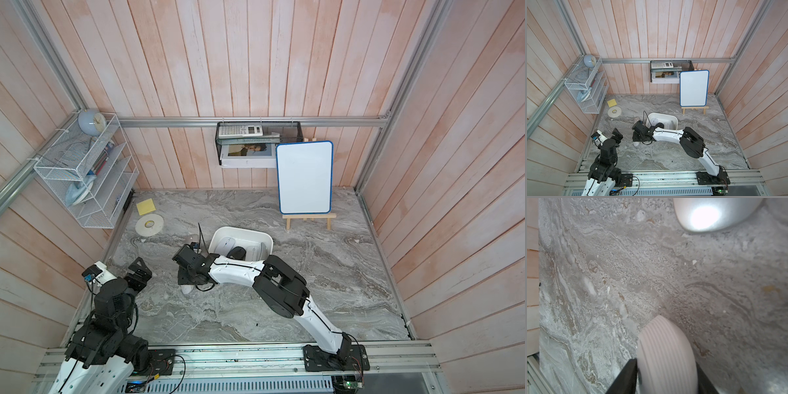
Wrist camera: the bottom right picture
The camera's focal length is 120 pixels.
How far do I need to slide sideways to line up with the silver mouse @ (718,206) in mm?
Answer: 34 millimeters to the right.
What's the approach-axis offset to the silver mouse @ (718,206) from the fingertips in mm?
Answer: Approximately 29 millimeters.
